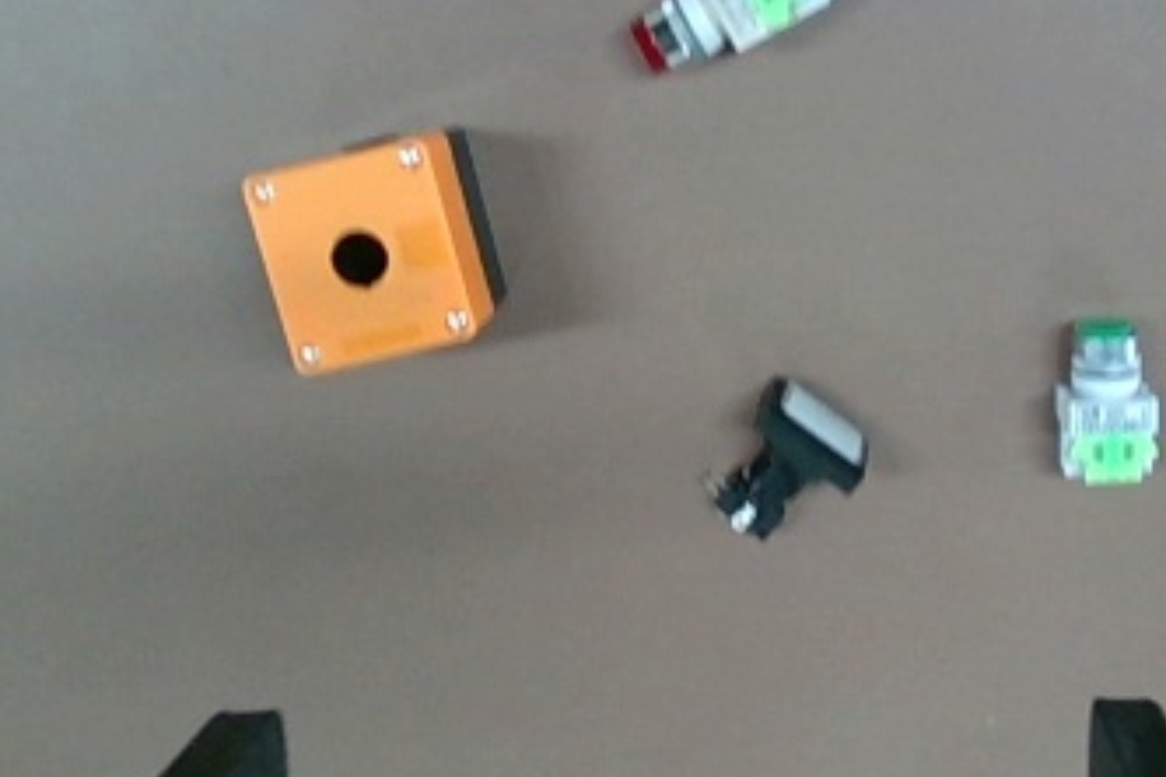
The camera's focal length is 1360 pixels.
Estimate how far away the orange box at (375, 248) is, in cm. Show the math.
Physical size ~ 7.7 cm
Endpoints: (350, 151), (403, 351)
Size in the image = sqrt((403 - 350)**2 + (351 - 151)**2) = 207 px
Depth = focal length * physical size / size in the image = 1360 * 7.7 / 207 = 50.6 cm
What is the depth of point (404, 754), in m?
0.606
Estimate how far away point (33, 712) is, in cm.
60.1
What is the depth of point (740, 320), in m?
0.575
